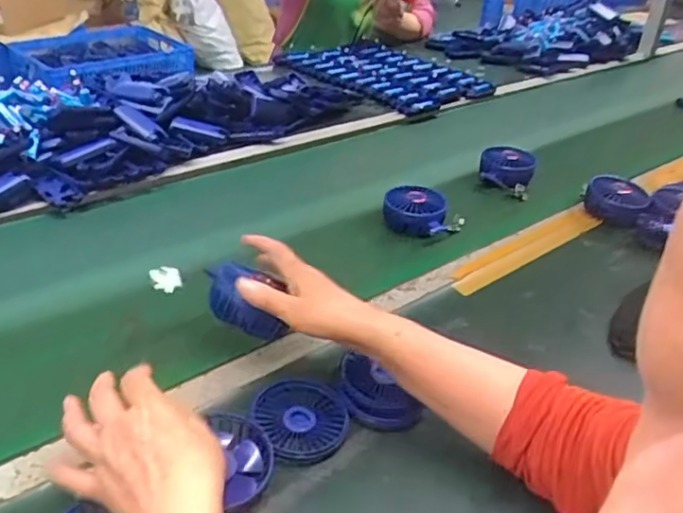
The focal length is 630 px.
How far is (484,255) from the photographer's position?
82.3 cm

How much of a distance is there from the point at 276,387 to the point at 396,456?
13.0 centimetres

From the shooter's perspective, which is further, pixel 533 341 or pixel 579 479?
pixel 533 341

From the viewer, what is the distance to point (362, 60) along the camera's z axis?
4.712ft

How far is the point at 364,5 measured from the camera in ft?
5.050

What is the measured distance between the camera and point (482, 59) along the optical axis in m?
1.621

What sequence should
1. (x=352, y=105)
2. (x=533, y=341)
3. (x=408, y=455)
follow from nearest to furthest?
(x=408, y=455) < (x=533, y=341) < (x=352, y=105)

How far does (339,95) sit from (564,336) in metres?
0.732

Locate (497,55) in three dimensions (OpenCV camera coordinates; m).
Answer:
(0.406, -0.525, 1.643)

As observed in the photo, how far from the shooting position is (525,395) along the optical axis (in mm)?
518

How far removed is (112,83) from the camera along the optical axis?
1.024m

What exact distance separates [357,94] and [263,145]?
315 millimetres

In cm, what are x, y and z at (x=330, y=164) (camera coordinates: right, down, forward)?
(-1.9, -16.4, 112.3)

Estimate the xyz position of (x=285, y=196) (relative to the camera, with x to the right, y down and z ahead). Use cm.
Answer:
(-9.2, -9.8, 103.2)

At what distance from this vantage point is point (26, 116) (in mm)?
892

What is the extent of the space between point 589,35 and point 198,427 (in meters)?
1.712

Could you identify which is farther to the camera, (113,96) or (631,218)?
(113,96)

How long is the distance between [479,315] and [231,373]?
0.296m

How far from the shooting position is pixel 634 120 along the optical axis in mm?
1338

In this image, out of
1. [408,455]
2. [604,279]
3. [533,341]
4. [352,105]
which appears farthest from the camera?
[352,105]

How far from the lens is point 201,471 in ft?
1.298

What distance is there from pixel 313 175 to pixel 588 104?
2.268 ft

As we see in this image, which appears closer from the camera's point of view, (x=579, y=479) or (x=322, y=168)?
(x=579, y=479)
